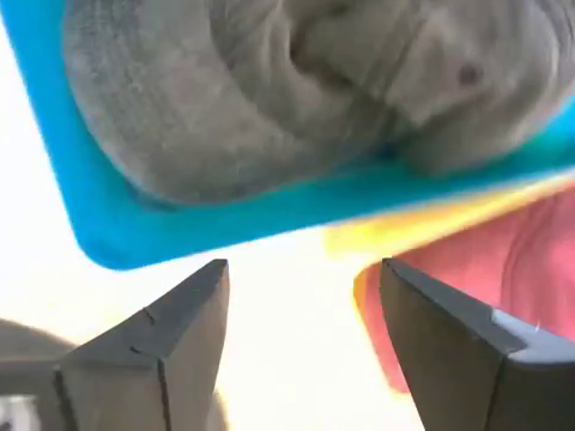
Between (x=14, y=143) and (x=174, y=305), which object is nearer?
(x=174, y=305)

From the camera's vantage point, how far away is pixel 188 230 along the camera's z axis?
22.8 centimetres

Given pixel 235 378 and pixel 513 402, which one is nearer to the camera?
pixel 513 402

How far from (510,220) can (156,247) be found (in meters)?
0.230

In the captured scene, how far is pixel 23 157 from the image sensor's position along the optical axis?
0.215 meters

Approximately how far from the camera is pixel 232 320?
0.256 metres

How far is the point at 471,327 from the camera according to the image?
0.068m

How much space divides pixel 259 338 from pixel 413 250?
0.119 metres

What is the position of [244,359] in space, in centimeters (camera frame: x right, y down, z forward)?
(-2.9, 9.9, 26.5)

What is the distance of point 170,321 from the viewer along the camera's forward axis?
0.068 metres

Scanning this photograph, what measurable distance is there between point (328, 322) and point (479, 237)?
116mm

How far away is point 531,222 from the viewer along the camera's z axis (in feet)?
0.864

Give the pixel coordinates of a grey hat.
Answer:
(312, 83)

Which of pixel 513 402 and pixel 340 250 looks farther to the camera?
pixel 340 250

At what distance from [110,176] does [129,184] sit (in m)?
0.012

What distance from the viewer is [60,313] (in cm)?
23.8

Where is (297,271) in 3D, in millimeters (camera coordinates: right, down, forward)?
(6, 36, 255)

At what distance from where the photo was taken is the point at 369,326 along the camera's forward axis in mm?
269
